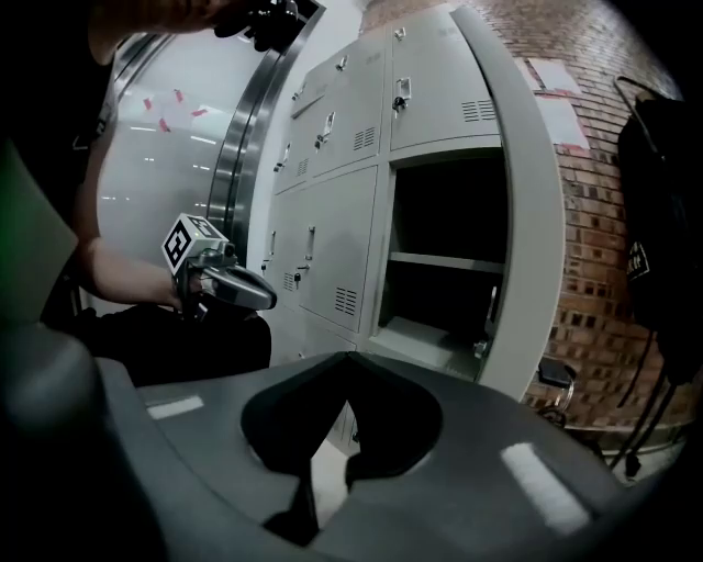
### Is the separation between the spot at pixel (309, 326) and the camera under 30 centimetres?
no

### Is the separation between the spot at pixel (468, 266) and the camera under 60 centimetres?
yes

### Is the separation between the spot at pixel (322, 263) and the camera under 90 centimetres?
yes

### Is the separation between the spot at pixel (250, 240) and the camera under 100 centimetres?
yes

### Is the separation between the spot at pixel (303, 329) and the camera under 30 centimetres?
no

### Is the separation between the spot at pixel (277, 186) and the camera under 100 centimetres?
yes

